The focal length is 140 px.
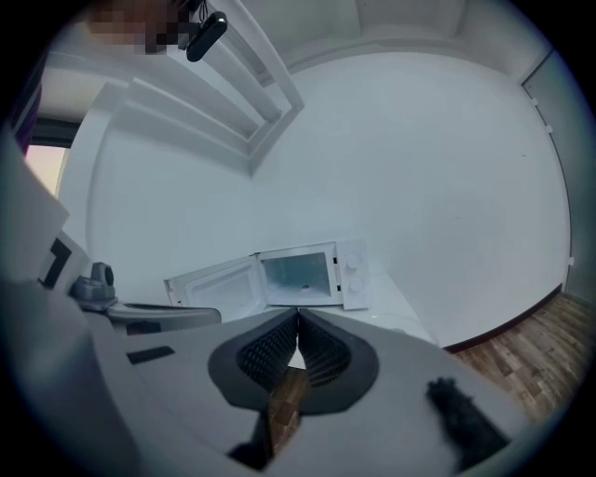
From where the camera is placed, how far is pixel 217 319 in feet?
0.398

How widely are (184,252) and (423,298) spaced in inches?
49.96

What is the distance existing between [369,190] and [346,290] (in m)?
0.589

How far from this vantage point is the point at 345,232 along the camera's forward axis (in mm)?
799

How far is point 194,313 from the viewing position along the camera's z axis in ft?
0.332

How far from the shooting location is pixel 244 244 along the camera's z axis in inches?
34.41

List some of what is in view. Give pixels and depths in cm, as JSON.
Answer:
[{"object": "microwave", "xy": [302, 276], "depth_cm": 81.9}]

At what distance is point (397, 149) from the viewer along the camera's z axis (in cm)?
64.7

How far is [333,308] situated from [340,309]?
2.7cm

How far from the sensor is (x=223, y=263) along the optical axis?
0.408 meters

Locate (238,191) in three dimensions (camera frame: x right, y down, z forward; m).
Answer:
(-0.421, -0.343, 0.894)

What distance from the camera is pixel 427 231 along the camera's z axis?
62.0cm

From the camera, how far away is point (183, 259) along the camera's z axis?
19.88 inches

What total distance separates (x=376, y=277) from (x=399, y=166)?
25.73 inches

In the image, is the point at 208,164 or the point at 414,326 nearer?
the point at 414,326

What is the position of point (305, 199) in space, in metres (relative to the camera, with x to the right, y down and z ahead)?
(0.038, -0.266, 0.880)

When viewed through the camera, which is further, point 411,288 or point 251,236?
point 251,236

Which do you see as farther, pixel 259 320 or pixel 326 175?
pixel 326 175
